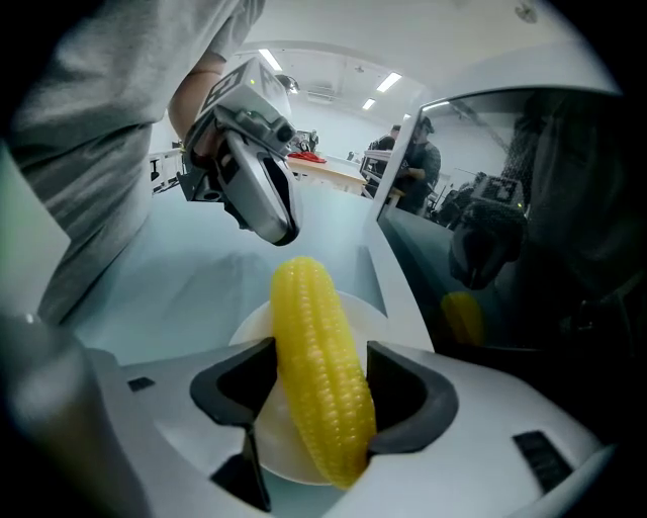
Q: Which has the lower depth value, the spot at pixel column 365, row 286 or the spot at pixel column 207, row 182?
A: the spot at pixel column 207, row 182
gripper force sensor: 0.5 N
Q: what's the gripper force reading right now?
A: 0.5 N
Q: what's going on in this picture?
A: a gripper with black fingers is around a yellow corn cob over a white plate, with a person holding another gripper device nearby and a dark glossy panel on the right.
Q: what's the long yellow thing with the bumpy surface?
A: it's a corn cob.
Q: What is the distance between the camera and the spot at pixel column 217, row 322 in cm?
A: 12.7 cm
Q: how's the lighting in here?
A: bright indoors, with dark corners
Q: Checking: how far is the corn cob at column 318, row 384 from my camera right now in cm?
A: 7.6 cm
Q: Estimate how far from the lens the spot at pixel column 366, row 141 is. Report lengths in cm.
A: 447.4 cm
